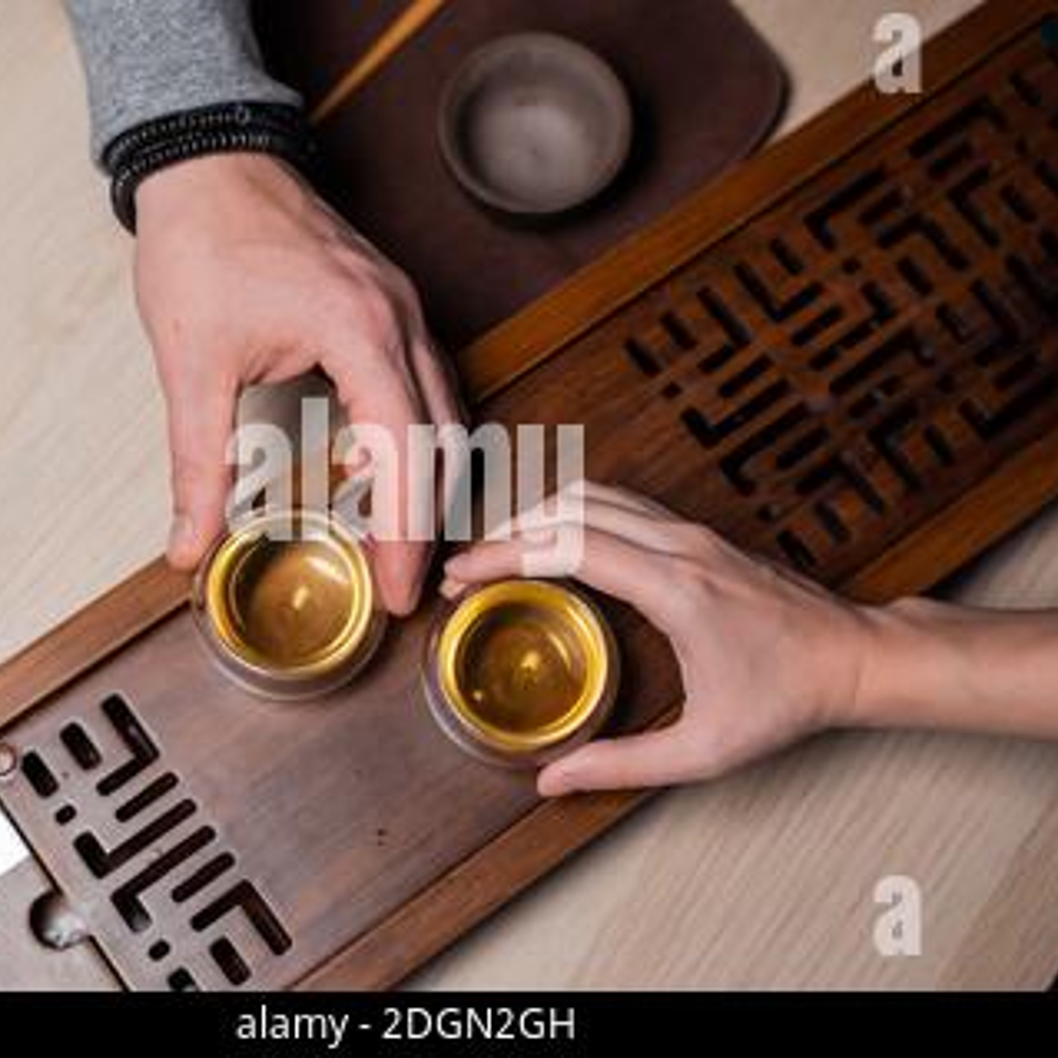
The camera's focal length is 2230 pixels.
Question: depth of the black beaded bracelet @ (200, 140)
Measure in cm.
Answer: 77.0 centimeters

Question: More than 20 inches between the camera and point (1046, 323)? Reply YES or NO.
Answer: YES

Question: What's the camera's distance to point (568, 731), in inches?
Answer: 28.1 inches

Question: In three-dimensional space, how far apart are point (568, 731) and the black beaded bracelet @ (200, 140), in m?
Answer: 0.241 meters

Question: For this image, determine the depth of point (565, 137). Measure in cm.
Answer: 81.5 centimeters

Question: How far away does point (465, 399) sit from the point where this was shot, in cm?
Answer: 75.1 centimeters

